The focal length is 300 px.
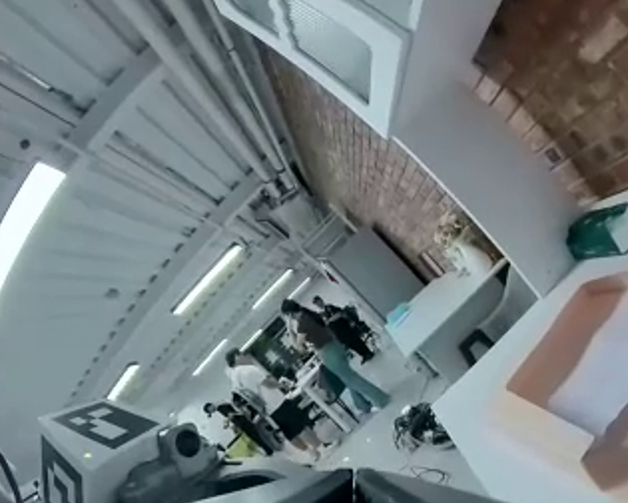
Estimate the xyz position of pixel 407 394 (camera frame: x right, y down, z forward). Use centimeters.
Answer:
(90.9, 137.7, 263.5)

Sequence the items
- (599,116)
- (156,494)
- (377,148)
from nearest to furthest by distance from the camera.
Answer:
(156,494) → (599,116) → (377,148)

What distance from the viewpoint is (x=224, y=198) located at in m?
3.586

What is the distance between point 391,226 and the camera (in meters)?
2.414

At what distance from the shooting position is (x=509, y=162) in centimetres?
62.4

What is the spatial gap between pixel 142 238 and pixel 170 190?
0.585 metres

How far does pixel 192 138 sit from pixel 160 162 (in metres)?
0.322

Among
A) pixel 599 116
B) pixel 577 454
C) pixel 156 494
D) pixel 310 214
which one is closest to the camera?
pixel 156 494

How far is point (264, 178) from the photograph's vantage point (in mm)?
3079

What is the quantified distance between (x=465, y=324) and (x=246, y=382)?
285.8 centimetres

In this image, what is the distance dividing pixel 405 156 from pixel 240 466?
57.49 inches

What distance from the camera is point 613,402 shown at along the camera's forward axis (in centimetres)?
21.2

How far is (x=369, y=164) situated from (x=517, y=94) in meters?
1.246

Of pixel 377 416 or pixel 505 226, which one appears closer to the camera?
pixel 505 226

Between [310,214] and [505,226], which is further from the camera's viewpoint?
[310,214]

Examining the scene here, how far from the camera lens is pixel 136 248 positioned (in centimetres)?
296.4

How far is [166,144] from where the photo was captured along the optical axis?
2372 millimetres

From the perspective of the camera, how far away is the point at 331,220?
357.7 centimetres

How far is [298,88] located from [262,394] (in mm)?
2995

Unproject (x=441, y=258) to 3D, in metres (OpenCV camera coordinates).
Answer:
(0.867, 0.024, 1.979)

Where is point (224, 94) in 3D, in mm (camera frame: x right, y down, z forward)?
(-580, -1013, 1933)

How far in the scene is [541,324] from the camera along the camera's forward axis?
488mm
